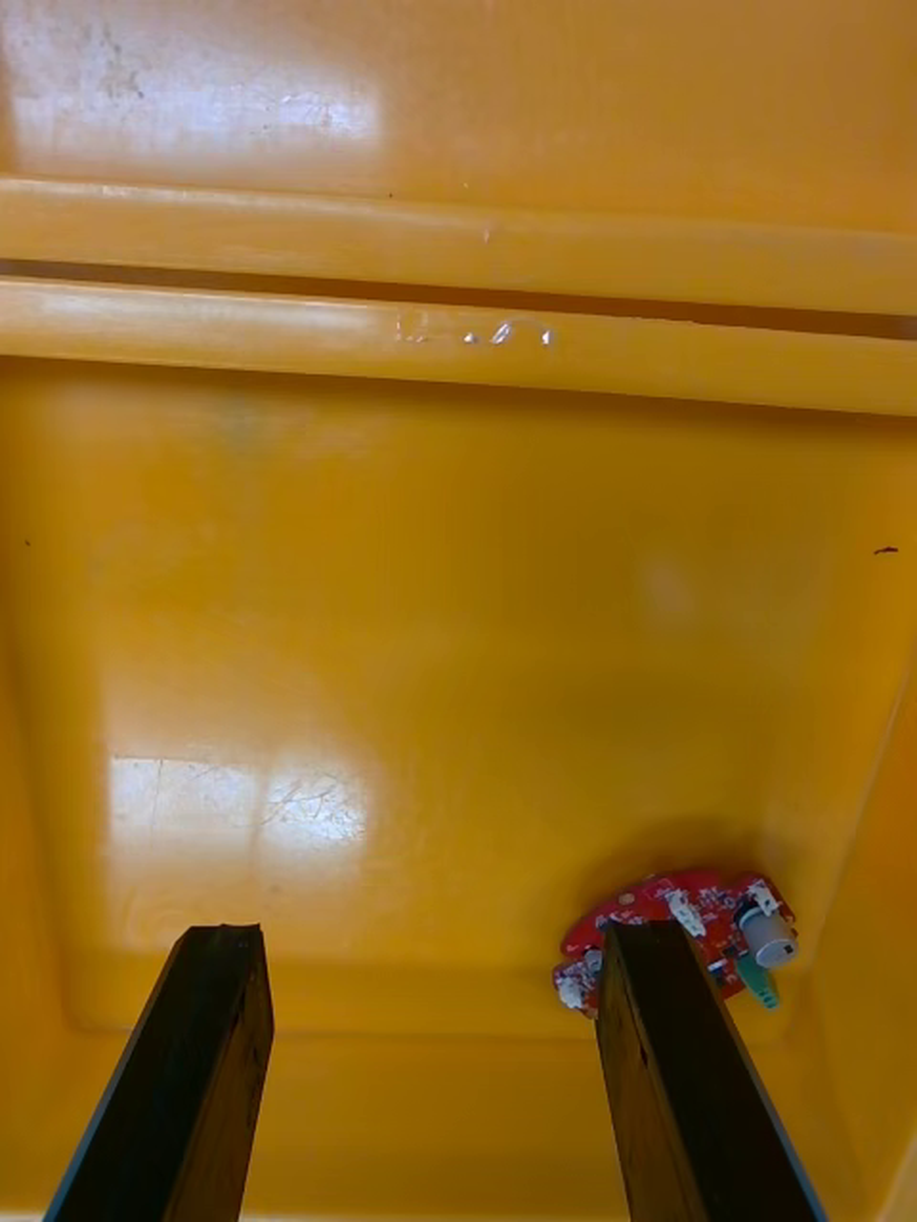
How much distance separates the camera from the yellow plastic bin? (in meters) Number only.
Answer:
0.222
